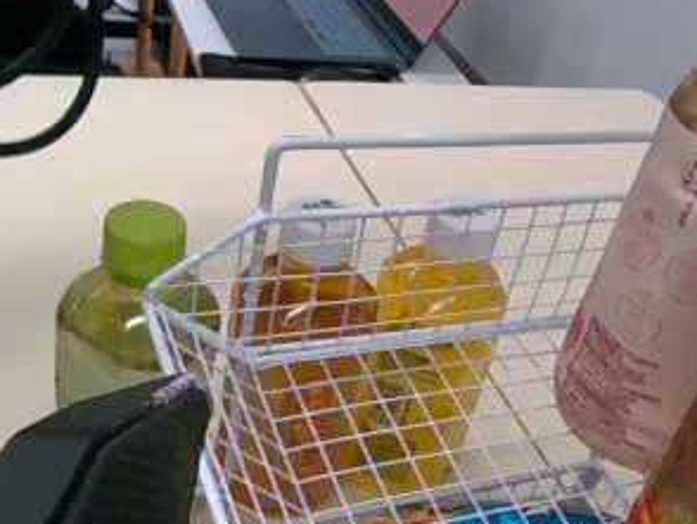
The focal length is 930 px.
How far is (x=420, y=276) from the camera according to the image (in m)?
0.413

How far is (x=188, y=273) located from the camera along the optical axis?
0.303 metres

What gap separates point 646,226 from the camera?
10.83 inches

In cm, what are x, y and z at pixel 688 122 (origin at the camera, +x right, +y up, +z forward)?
(9.7, 4.0, 25.9)

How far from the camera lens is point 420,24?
1.299 meters

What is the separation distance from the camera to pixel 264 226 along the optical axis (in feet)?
0.939

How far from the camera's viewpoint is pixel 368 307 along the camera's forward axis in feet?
1.326

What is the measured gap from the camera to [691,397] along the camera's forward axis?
0.285m

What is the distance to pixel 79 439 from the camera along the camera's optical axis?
3.04 inches

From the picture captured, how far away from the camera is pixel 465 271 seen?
1.357ft

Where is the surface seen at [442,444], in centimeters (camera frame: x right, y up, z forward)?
(4.4, -8.6, 43.2)

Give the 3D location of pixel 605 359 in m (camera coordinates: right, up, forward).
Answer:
(0.083, -0.032, 0.295)
